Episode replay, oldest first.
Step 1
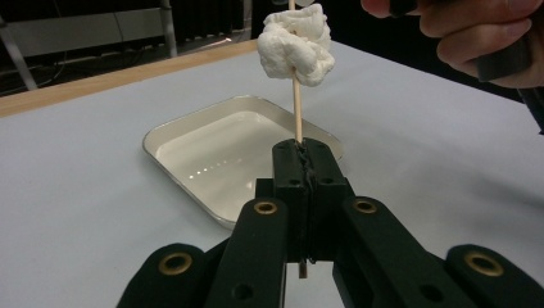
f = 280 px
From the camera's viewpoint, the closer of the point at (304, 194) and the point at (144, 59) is the point at (304, 194).
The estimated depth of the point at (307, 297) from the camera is 177 mm.
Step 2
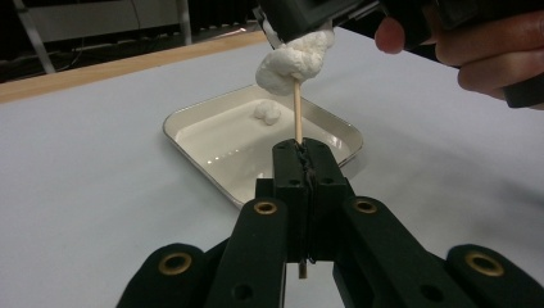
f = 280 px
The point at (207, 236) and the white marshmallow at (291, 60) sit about 132 mm from each other.
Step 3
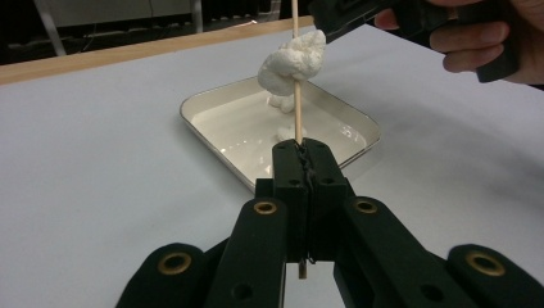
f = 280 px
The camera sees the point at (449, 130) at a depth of 310 mm.
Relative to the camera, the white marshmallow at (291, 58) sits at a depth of 153 mm.
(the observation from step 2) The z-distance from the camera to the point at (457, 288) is 47 mm.
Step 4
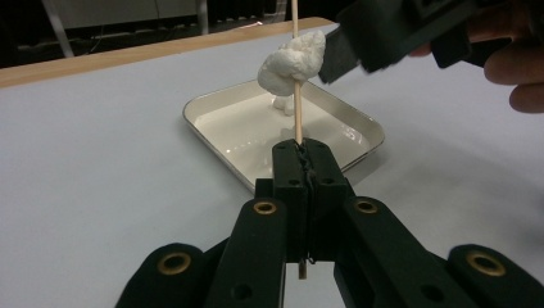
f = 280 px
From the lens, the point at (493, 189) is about 246 mm away.
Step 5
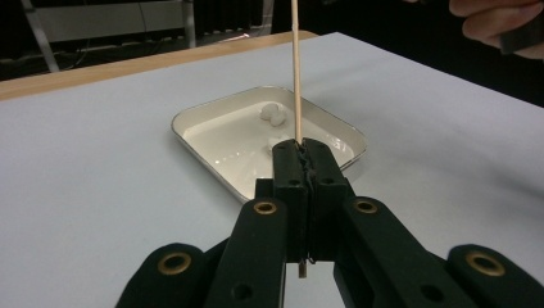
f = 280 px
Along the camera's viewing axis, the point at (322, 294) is 173 mm out.
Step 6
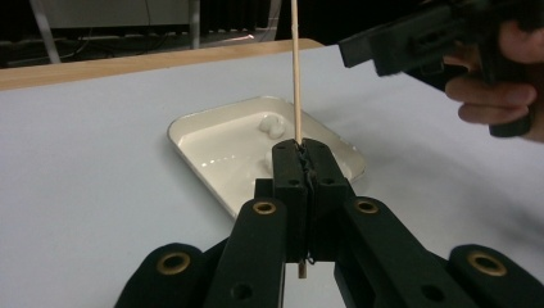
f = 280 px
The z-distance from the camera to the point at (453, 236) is 240 mm.
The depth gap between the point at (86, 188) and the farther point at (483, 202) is 69 mm.
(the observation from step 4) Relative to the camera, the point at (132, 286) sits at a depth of 52 mm.
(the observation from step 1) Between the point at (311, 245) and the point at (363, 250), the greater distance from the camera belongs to the point at (311, 245).
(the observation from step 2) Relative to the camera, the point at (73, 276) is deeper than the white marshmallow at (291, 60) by 36 mm.
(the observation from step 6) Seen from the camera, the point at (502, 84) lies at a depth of 193 mm.
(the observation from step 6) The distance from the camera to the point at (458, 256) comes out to 57 mm.
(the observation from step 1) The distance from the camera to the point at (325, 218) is 80 mm.
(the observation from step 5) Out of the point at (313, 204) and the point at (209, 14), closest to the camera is the point at (313, 204).
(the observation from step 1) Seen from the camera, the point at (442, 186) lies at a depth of 267 mm.
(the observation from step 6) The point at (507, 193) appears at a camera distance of 301 mm.
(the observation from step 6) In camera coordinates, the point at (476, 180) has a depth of 310 mm.
